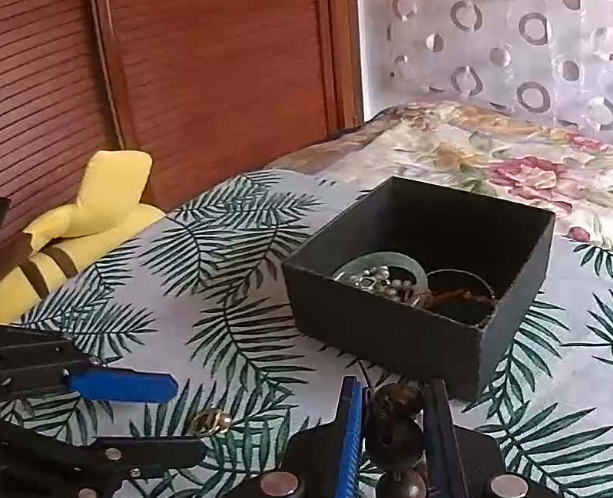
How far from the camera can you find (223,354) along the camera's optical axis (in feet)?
0.996

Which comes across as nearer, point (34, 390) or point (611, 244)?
point (34, 390)

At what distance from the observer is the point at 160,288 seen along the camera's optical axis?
1.258ft

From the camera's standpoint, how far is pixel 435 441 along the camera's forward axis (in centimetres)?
8.7

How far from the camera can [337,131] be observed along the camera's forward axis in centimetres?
148.9

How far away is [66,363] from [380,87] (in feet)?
7.810

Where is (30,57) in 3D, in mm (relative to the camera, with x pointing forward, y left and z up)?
(748, 549, 367)

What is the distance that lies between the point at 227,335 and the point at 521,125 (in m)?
1.298

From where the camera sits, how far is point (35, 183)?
0.839 metres

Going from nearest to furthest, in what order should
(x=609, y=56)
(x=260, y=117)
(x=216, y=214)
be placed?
(x=216, y=214) < (x=260, y=117) < (x=609, y=56)

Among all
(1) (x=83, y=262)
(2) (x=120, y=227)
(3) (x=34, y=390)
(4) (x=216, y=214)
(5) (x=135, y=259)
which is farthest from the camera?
(2) (x=120, y=227)

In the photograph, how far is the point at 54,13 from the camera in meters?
0.752

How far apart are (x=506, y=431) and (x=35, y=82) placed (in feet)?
3.115

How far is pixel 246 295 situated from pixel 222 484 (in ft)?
0.516

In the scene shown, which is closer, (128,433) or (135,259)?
(128,433)

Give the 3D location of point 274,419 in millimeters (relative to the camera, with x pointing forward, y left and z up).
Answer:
(252, 20, -94)

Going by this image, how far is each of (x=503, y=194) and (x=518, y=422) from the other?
0.862 metres

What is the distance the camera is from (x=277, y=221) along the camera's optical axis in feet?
1.455

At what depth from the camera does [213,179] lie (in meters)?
1.176

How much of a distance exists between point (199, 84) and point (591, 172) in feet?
3.315

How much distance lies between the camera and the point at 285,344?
0.301m

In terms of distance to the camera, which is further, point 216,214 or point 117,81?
point 117,81

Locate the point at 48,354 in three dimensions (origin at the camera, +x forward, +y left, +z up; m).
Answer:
(0.223, 0.141, -0.053)
